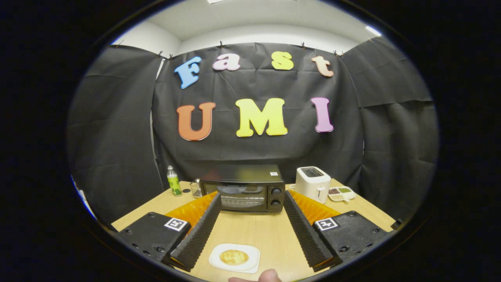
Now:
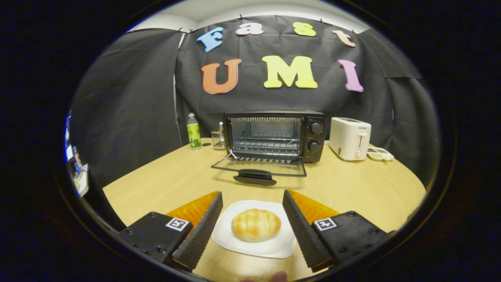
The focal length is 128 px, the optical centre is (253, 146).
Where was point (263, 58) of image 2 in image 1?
[236, 103]
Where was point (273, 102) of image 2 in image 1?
[244, 151]
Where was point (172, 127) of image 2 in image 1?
[152, 170]
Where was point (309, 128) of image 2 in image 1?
[271, 193]
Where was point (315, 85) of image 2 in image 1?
[285, 131]
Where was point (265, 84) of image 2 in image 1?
[237, 133]
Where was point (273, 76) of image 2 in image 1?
[245, 124]
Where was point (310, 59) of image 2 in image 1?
[282, 101]
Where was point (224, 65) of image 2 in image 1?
[199, 108]
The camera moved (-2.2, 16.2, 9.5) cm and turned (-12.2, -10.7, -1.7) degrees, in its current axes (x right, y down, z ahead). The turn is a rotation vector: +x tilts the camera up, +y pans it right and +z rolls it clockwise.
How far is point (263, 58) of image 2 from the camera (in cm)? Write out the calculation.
In image 1: (236, 103)
Lens distortion: too large to triangulate
Depth by eye: about 68.5 cm
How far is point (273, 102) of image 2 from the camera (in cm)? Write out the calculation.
In image 1: (244, 151)
Lens distortion: too large to triangulate
Depth by eye: about 73.1 cm
